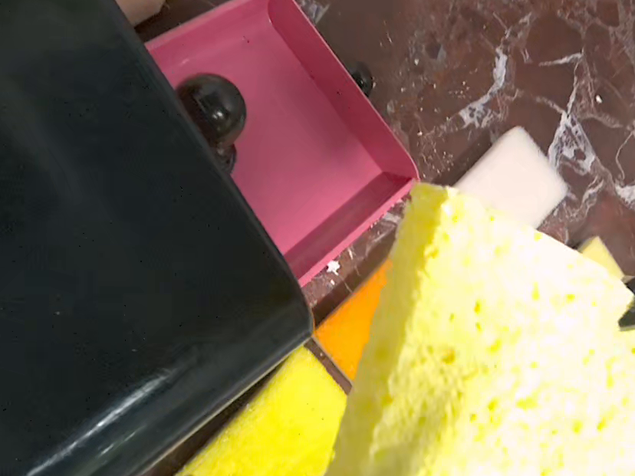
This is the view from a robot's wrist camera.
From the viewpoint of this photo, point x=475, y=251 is 12.1 centimeters away.
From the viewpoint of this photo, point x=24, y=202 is 18.0 centimeters away.
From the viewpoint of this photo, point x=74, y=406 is 17.4 centimeters away.
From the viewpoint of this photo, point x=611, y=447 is 15.8 centimeters away.
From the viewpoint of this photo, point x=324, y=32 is 41.8 centimeters away.
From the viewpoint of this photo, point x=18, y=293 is 17.6 centimeters away.
